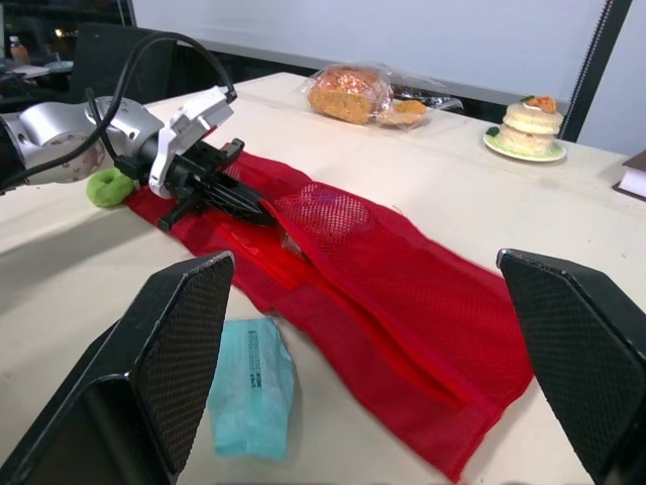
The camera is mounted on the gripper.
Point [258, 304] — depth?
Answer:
31.1 centimeters
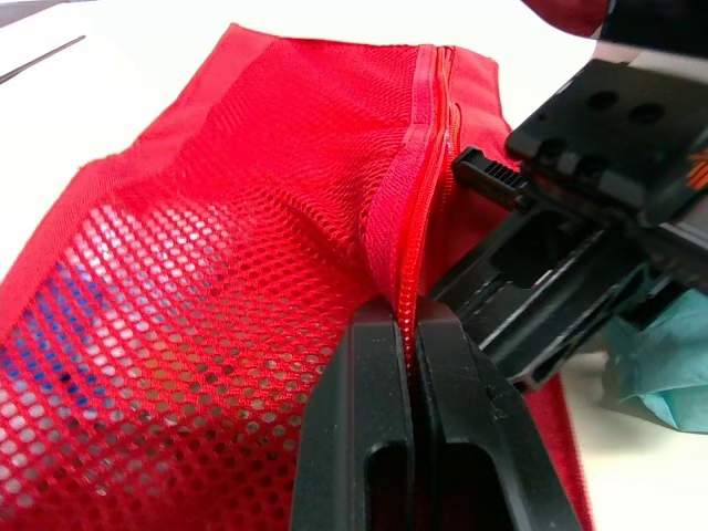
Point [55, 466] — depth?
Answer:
9.3 centimeters
